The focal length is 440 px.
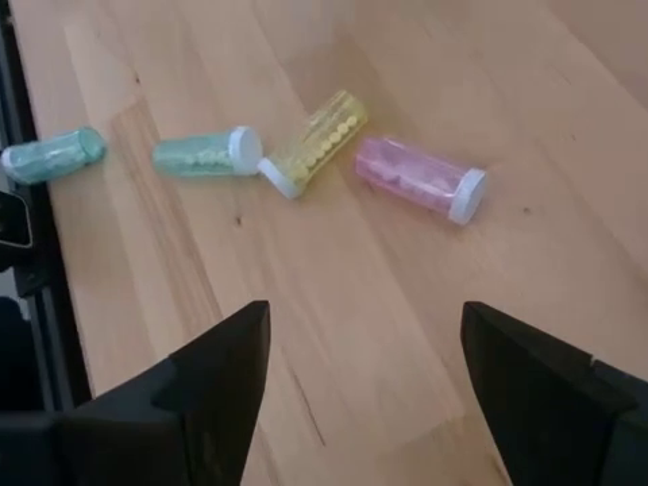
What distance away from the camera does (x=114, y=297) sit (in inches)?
10.65

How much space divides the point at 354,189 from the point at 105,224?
167 millimetres

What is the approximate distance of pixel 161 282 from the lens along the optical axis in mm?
262

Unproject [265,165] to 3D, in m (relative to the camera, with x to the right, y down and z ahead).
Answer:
(-0.031, -0.041, 0.230)

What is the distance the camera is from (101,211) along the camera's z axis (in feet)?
0.961

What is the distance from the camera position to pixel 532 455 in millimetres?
78

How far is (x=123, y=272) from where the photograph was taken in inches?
10.77

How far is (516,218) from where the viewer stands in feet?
0.683

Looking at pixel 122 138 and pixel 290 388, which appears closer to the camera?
pixel 290 388

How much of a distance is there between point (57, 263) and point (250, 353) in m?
0.268

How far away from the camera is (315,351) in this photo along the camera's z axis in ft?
0.727

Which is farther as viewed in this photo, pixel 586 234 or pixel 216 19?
pixel 216 19

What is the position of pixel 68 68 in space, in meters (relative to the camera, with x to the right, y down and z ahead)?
(-0.200, -0.137, 0.344)

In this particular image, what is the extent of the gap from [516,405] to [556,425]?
0.011 m

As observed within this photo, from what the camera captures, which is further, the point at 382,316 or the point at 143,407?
the point at 382,316

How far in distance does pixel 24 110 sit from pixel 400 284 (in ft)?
1.077

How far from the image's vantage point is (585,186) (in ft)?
0.664

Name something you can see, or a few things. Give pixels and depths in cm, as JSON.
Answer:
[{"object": "purple bottle", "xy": [415, 172], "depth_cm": 21.2}]
